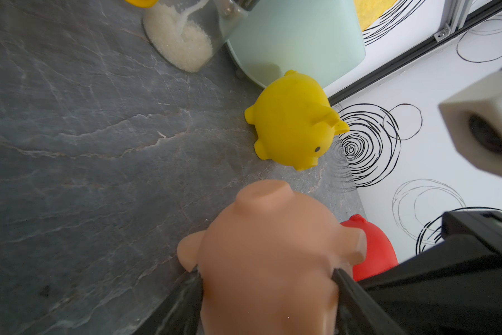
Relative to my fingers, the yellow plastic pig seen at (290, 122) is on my right.
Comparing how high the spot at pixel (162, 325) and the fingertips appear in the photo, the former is lower.
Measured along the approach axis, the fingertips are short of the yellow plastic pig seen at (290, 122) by 15.6 centimetres.
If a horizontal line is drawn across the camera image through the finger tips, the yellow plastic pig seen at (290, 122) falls above it.
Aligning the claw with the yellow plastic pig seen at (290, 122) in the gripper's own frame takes 2.8 centimetres right and 3.5 centimetres up.
